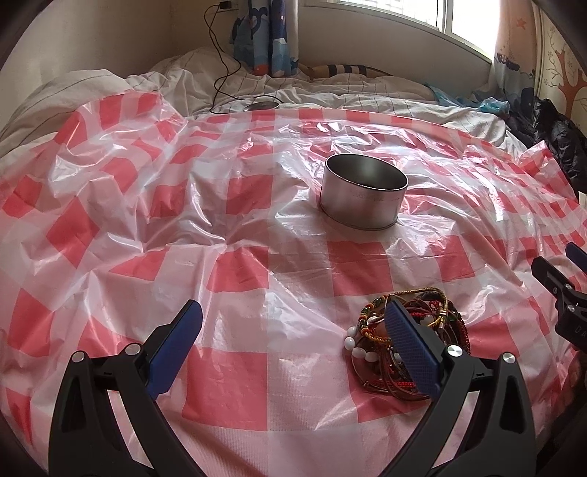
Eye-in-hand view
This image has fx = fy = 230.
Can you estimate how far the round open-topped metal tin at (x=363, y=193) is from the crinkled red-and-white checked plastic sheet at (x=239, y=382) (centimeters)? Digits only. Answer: 19.2
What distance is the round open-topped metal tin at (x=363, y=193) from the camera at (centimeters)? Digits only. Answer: 20.9
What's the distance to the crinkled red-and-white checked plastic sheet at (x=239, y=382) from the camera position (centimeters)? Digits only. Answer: 12.0
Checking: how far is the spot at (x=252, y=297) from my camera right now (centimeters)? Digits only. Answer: 17.7
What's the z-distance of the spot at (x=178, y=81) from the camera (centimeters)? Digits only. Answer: 48.1
